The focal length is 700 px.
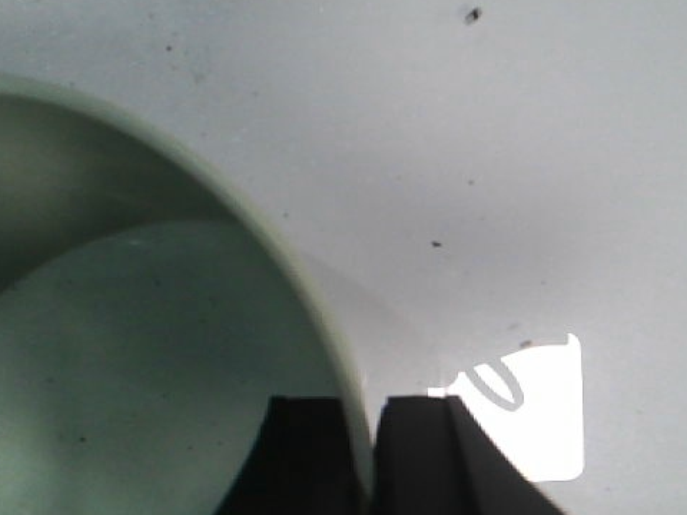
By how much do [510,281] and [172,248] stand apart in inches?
3.36

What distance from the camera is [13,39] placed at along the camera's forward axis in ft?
0.580

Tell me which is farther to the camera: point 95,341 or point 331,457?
point 95,341

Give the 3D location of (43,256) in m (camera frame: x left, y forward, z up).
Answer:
(0.073, 0.173, 0.000)

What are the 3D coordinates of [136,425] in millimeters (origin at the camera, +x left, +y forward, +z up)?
(51, 175, -41)

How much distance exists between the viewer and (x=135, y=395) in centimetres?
17.5

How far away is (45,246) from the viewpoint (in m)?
0.171

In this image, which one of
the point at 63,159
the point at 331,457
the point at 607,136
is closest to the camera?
the point at 331,457

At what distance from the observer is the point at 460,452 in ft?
0.310

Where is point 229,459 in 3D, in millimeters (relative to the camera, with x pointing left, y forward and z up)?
(28, 173, -49)

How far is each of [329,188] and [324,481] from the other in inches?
3.99

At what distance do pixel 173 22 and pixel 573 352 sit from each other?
0.131 metres

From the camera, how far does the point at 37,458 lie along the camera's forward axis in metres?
0.173

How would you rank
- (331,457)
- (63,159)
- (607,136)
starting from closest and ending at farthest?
(331,457) → (63,159) → (607,136)

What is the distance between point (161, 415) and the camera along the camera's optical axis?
17.5 cm

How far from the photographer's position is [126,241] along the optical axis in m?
0.175

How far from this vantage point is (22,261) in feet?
0.564

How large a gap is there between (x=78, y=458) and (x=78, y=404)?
0.013 m

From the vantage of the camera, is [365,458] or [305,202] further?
[305,202]

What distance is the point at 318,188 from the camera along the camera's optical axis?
179 millimetres

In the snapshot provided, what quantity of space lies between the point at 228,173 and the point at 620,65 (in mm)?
100

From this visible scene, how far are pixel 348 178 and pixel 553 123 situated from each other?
0.053 metres

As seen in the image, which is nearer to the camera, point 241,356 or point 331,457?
point 331,457
